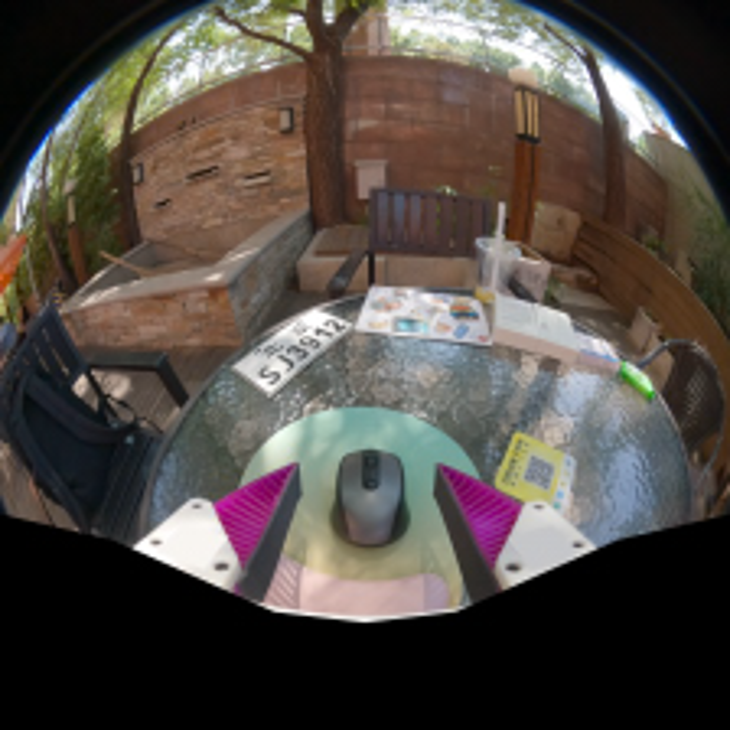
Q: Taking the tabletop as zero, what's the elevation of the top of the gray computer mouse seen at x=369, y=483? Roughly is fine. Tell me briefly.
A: It reaches 42 mm.
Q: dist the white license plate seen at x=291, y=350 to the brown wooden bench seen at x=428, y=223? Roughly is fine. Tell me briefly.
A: I'd say 891 mm.
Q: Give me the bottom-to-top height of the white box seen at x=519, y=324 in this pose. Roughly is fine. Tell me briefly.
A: I'd say 31 mm.
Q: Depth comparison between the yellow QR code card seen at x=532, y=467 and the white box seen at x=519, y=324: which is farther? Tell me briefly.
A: I'd go with the white box.
